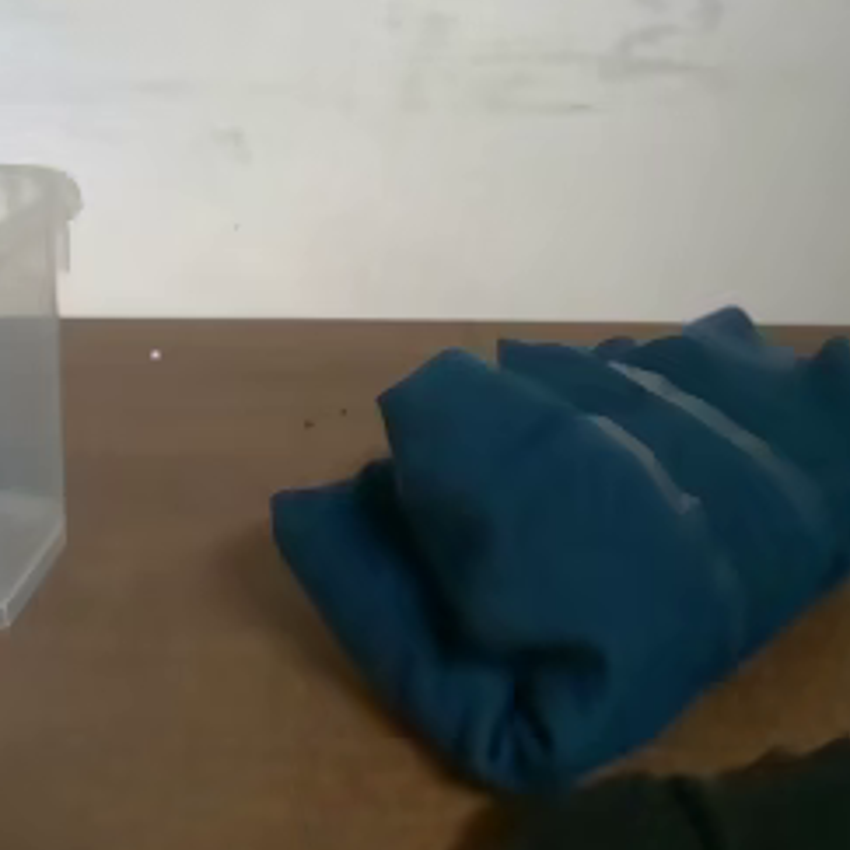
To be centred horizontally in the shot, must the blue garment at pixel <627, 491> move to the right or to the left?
left
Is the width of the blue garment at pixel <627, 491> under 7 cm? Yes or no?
no
